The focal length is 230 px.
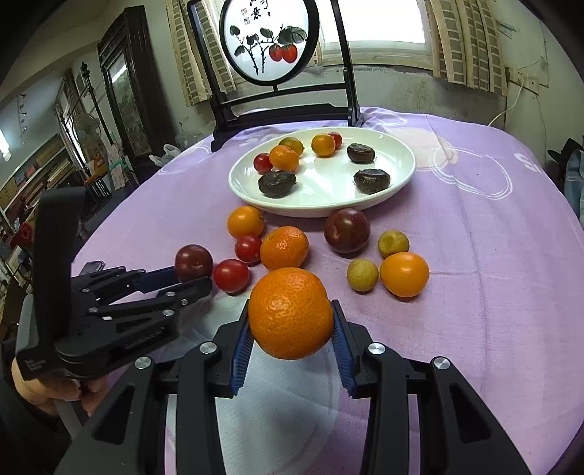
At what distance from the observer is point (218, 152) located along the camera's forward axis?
0.475 meters

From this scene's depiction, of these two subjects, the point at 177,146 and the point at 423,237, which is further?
the point at 177,146

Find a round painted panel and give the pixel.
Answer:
[270, 40]

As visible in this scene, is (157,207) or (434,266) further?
(157,207)

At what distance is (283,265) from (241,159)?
0.742 ft

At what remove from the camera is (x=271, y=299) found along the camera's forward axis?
9.8 centimetres

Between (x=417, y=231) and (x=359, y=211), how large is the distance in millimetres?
72

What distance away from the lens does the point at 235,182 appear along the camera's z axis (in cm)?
28.3

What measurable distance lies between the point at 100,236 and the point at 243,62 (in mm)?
521

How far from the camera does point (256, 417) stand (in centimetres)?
12.0

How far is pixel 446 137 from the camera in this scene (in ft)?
1.046

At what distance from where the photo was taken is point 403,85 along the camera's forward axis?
71.8 centimetres

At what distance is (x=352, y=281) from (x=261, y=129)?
0.498 metres

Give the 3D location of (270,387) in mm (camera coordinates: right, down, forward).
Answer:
(-16, 97, 135)

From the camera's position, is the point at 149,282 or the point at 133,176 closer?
the point at 149,282

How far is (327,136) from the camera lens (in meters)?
0.317

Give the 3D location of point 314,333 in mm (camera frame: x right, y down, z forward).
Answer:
(9, 37, 94)

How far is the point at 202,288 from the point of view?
180mm
